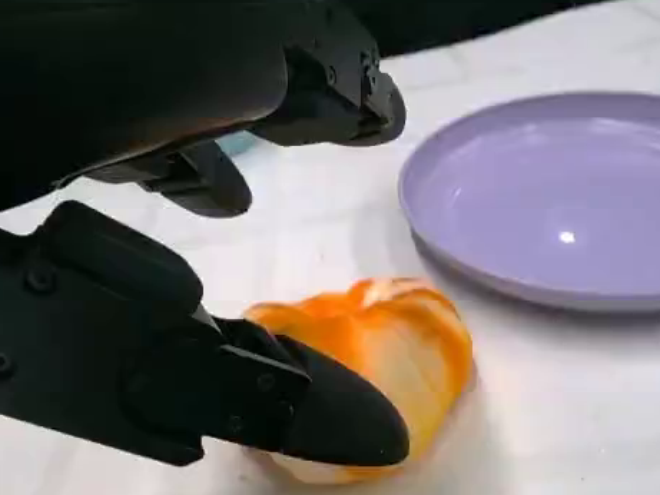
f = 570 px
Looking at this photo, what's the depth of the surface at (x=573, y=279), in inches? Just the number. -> 10.8
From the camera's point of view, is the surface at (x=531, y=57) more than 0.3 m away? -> Yes.
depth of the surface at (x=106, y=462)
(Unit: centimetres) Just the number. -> 23.8
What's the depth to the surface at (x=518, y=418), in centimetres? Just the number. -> 22.5
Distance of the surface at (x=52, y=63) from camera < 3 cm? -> No.
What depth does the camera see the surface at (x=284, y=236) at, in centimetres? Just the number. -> 34.6
